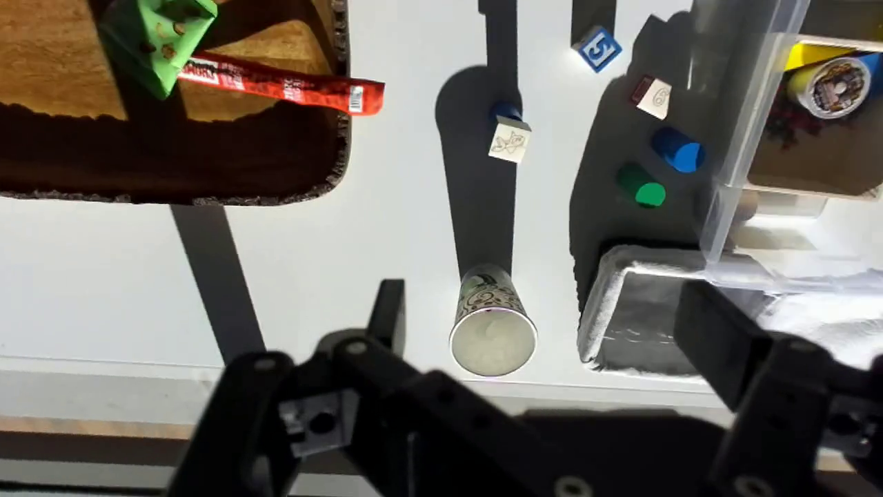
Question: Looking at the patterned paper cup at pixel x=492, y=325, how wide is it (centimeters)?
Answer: 8.1 centimeters

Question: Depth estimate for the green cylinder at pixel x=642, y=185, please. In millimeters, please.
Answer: 486 millimeters

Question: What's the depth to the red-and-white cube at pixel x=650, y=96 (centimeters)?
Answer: 47.5 centimeters

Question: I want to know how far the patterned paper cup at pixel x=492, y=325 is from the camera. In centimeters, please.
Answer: 51.4 centimeters

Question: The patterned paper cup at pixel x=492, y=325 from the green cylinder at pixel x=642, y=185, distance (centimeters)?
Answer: 20.0 centimeters

